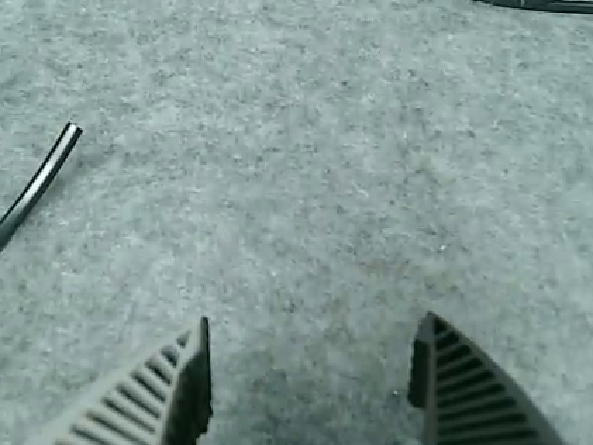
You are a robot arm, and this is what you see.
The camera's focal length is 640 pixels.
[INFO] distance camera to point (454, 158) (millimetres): 195
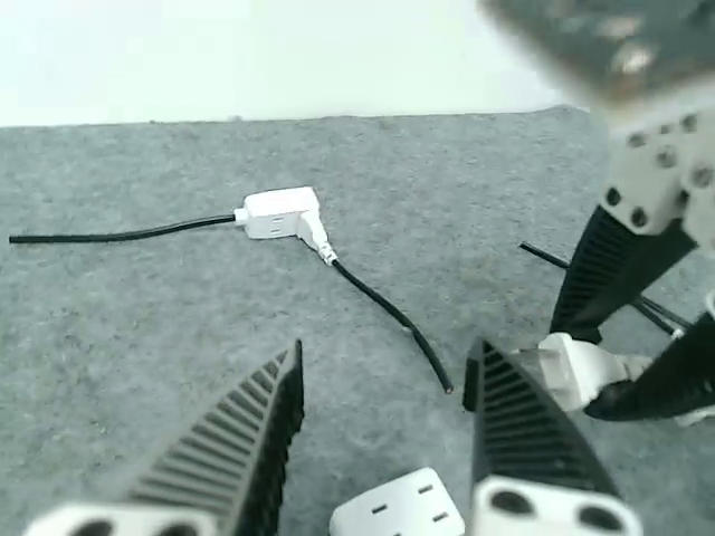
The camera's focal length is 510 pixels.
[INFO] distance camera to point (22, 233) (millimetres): 257
